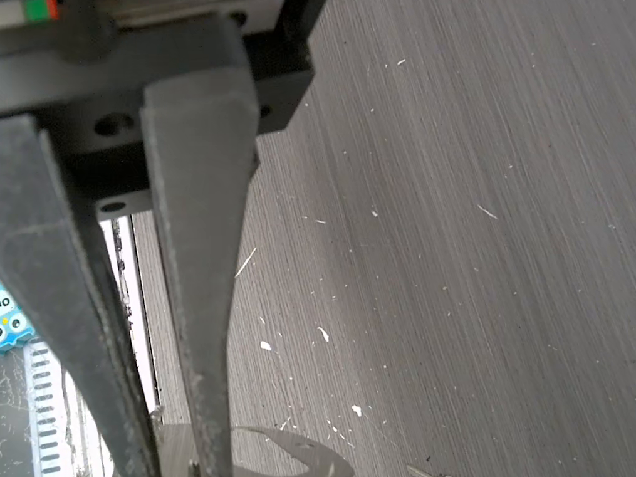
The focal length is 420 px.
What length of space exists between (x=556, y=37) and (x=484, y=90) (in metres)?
0.109

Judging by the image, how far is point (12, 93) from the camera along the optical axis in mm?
59

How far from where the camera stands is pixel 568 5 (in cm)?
62.1

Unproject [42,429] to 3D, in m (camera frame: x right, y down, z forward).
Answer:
(-0.263, 0.172, 0.339)

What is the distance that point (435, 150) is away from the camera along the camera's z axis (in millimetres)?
527

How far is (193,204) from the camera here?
71mm

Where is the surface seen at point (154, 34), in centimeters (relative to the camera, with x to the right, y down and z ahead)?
(-2.8, -3.2, 7.1)

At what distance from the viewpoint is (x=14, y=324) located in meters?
0.344

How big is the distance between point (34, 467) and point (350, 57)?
0.539 meters

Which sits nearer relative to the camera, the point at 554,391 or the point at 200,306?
the point at 200,306

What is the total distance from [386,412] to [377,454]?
3.8cm

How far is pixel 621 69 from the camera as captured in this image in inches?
23.85

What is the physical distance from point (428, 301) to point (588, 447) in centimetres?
18.7

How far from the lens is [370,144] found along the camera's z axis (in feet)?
1.684

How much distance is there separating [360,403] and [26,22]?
415 mm

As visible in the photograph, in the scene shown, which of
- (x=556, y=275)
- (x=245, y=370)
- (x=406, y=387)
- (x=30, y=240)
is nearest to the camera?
(x=30, y=240)

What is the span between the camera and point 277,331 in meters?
0.426

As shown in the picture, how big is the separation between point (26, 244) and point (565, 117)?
0.606 m

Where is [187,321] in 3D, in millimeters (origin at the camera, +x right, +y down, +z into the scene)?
(-24, 15, 75)

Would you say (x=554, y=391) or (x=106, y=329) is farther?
(x=554, y=391)

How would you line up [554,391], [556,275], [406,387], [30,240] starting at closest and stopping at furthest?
[30,240] < [406,387] < [554,391] < [556,275]

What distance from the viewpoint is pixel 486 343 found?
0.470 meters

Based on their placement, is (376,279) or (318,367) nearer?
(318,367)
